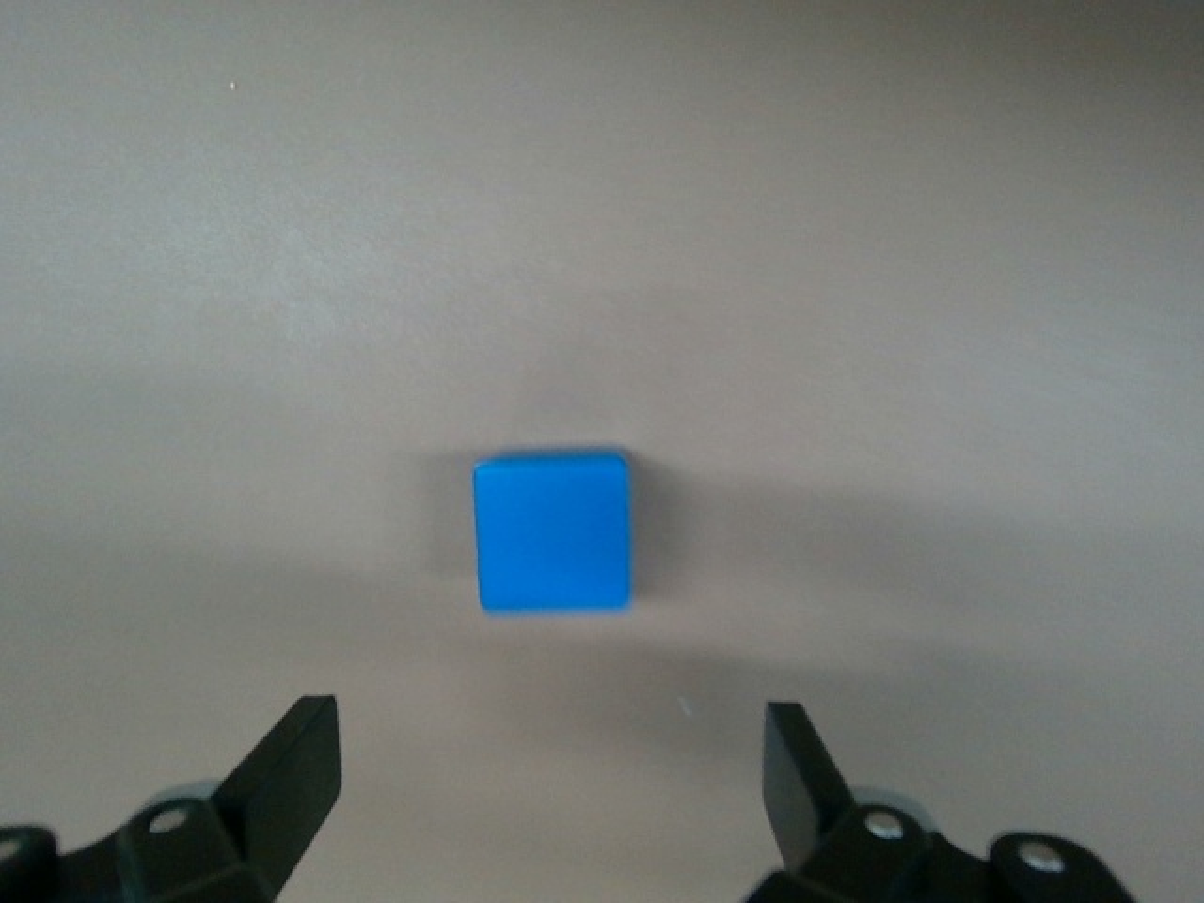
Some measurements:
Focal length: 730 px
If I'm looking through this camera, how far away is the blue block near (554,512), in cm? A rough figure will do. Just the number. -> 23
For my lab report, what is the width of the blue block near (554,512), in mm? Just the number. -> 48
